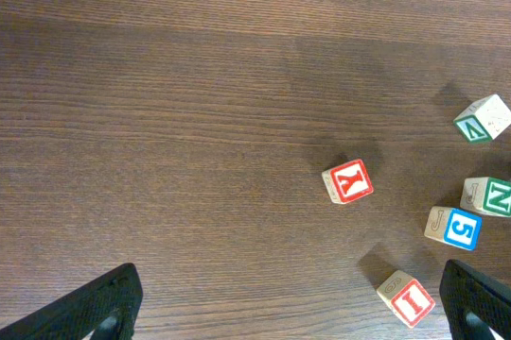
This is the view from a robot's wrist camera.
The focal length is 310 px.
- Q: lateral offset of the red-marked cube at (347, 183) from the end effector's fingertips.
- My estimate is 1.8 inches to the right.
- Tool tip moves 3.1 inches along its heading. Still short of the red-marked cube at (347, 183) afterwards? True or false?
- True.
